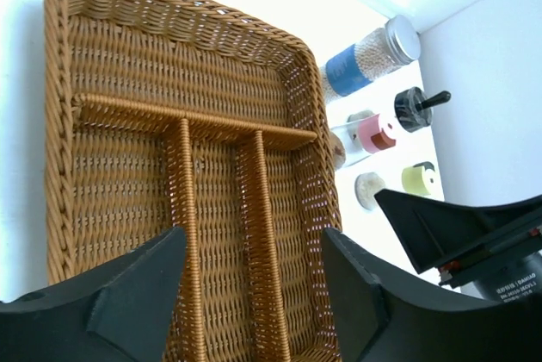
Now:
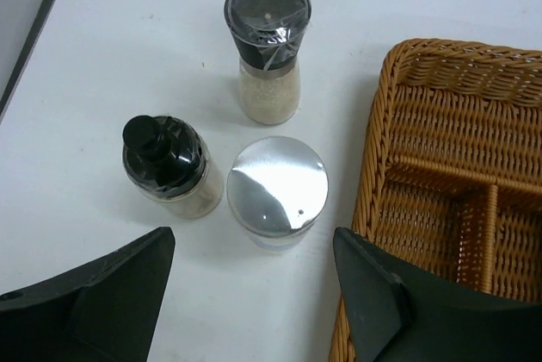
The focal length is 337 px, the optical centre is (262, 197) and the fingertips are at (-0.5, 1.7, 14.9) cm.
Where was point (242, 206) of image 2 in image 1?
out of view
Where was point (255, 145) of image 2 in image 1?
out of view
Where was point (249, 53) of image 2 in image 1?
out of view
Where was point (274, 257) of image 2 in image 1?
out of view
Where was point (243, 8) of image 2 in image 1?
out of view
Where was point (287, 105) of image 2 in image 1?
out of view
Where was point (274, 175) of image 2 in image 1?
out of view
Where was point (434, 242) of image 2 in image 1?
[146, 182]
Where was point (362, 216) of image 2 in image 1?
[52, 165]
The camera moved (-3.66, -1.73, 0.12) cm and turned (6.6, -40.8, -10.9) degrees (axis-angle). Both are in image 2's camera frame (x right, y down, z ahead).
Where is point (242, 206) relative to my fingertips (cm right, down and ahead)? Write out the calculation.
In image 1: out of view, so can't triangulate
Depth ≈ 18.9 cm
Right of the camera = (x - centre x) × depth / focal length = (242 - 262) × 18.9 / 337 = -1.1 cm
Down from the camera = (y - centre y) × depth / focal length = (206 - 197) × 18.9 / 337 = 0.5 cm
Offset = (right, down, depth) - fingertips = (-1.1, 0.5, 18.9) - (-0.5, 1.7, 14.9) = (-0.6, -1.2, 4.0) cm
Between the fingers? no
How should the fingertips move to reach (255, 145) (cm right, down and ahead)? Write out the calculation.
In image 1: out of view, so can't triangulate
Depth ≈ 19.9 cm
Right of the camera = (x - centre x) × depth / focal length = (255 - 262) × 19.9 / 337 = -0.4 cm
Down from the camera = (y - centre y) × depth / focal length = (145 - 197) × 19.9 / 337 = -3.1 cm
Offset = (right, down, depth) - fingertips = (-0.4, -3.1, 19.9) - (-0.5, 1.7, 14.9) = (0.1, -4.8, 5.0) cm
Between the fingers? no
